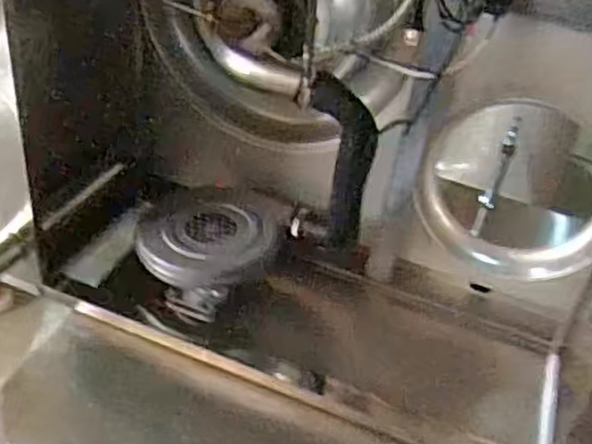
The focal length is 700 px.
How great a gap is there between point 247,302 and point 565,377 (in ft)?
1.687

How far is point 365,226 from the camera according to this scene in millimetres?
1141

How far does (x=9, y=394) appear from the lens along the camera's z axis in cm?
91.7

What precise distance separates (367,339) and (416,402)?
0.135 metres

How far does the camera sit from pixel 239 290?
44.72 inches

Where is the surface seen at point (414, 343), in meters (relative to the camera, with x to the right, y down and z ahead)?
(0.204, 0.210, 1.198)

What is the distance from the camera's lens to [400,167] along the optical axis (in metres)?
1.047

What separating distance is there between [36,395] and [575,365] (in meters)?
0.784

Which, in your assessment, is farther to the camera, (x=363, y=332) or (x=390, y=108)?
(x=363, y=332)

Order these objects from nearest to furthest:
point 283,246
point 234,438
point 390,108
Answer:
point 234,438
point 390,108
point 283,246

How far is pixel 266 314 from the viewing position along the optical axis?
1165mm

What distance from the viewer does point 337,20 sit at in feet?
3.091

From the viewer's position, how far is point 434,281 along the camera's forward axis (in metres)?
1.187

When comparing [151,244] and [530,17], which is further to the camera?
[151,244]

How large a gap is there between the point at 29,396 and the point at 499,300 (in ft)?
2.398

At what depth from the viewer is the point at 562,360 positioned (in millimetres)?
1092

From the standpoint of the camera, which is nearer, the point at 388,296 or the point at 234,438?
the point at 234,438

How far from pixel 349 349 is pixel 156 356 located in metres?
0.334

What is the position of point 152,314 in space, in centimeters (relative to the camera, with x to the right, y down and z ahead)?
(-24.0, 15.4, 117.0)

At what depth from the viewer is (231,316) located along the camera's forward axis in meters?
1.136

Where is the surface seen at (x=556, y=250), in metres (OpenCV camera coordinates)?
(0.406, 0.044, 1.075)

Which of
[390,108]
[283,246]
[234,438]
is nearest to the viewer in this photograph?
[234,438]

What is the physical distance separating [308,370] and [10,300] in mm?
1211
